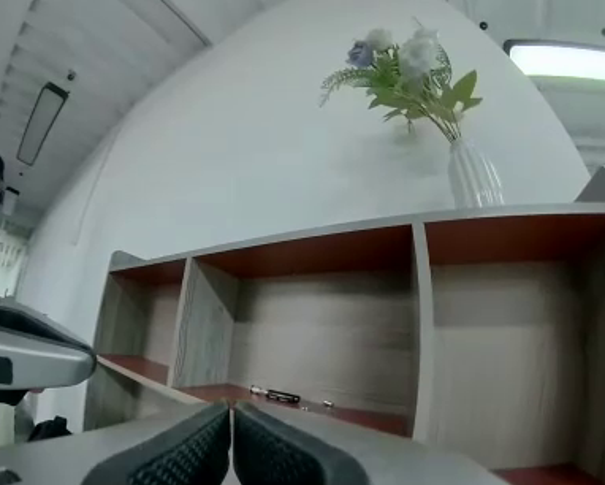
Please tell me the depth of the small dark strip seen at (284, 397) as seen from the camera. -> Around 0.338 metres
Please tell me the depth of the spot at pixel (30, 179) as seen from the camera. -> Around 2.102 metres
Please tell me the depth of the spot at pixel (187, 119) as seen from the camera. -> Around 1.006 metres
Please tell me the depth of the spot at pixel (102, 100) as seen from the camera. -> Around 1.659 metres
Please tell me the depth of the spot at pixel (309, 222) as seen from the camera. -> Around 0.516 metres
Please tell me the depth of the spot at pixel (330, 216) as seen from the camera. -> Around 0.504 metres
